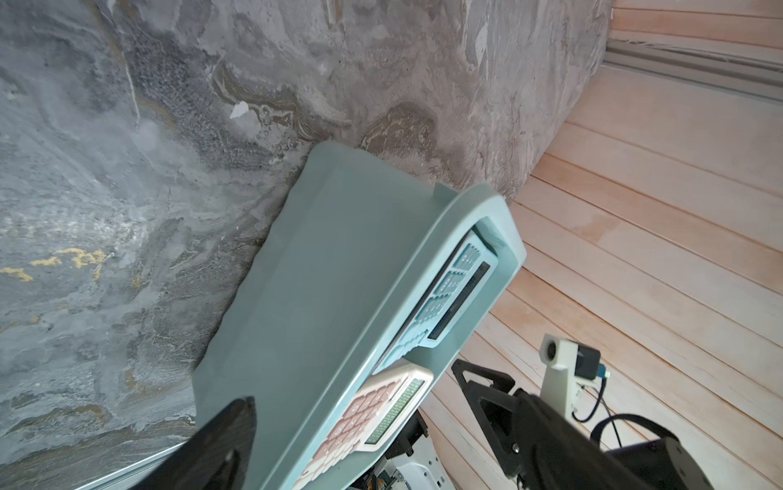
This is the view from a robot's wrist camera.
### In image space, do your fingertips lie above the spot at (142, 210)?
No

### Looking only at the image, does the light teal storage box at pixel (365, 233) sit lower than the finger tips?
No

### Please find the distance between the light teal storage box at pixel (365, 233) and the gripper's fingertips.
Roughly 3.3 inches

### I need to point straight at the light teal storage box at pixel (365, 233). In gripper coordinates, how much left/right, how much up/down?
Left: 0.4 inches and up: 1.0 inches

